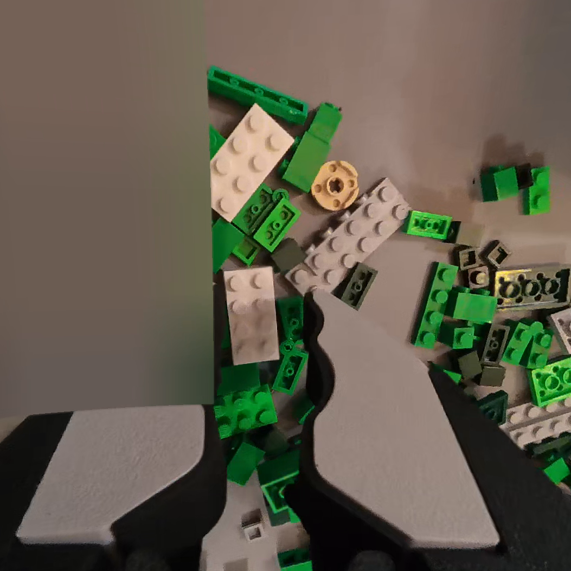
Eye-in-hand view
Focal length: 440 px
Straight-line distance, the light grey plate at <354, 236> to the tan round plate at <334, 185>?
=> The distance is about 0.018 metres.
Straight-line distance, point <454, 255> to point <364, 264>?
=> The distance is about 0.038 metres.
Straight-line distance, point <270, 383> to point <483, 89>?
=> The distance is about 0.125 metres.
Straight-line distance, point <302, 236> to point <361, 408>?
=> The distance is about 0.082 metres.
